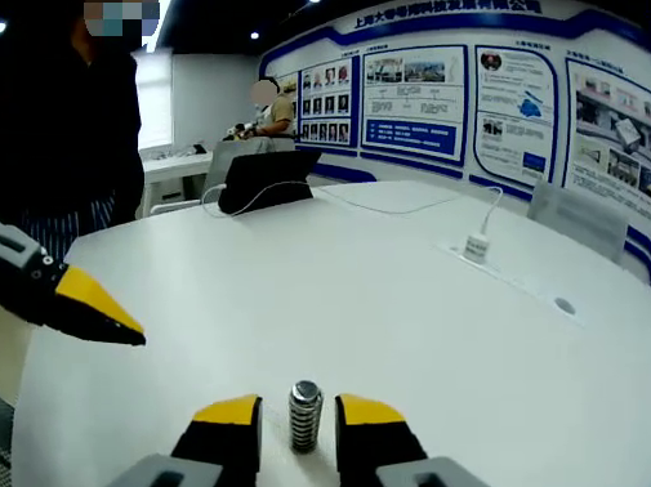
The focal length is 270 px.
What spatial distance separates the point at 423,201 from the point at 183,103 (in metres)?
4.300

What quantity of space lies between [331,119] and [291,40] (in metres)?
1.606

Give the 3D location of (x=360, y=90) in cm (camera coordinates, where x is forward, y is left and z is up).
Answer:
(258.5, -40.5, 165.4)

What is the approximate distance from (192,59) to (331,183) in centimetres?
316.1

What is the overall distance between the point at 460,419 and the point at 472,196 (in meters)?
2.214

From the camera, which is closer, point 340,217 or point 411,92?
point 340,217

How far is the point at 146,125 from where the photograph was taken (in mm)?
3231

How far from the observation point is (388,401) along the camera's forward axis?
0.159 m

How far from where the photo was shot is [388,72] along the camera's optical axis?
7.352 ft

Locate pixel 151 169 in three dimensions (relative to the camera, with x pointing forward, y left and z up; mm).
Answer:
(1604, 1223, 566)

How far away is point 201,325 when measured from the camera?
0.720ft

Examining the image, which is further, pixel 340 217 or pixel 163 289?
pixel 340 217

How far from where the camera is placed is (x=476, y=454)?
112 mm

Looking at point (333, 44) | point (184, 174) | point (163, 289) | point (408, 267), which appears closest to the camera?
point (163, 289)

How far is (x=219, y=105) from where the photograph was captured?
12.756 feet

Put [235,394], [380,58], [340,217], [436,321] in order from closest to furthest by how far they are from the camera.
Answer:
[235,394] < [436,321] < [340,217] < [380,58]

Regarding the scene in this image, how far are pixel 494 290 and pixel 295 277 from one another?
0.258m

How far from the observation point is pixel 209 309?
0.242 meters

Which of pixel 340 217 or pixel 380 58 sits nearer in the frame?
pixel 340 217

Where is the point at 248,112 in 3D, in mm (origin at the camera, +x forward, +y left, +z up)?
(4249, 1297, 2338)

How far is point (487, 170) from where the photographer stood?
1.805 metres

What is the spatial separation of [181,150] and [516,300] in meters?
4.313

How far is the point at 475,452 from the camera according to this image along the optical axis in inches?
4.47
